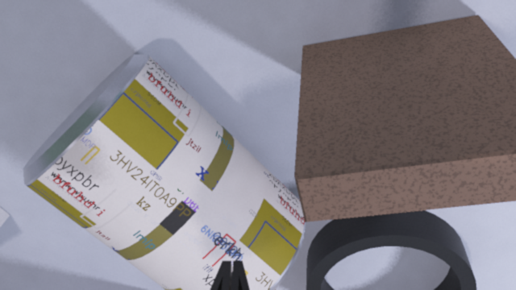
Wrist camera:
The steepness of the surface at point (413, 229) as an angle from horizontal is 90 deg.
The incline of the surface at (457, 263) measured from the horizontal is 0 deg.
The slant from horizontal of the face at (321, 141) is 90 deg.
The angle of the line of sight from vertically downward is 34 deg.
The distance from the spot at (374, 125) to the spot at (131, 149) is 9 cm.
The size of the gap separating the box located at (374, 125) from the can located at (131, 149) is 4 cm.
